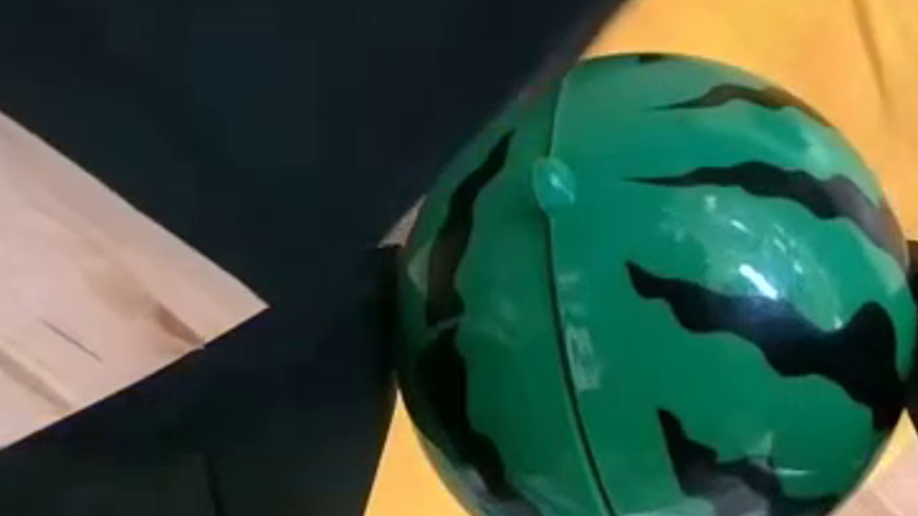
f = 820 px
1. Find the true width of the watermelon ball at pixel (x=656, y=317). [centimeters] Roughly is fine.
6 centimeters.
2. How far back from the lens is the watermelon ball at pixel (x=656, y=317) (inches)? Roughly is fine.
3 inches.
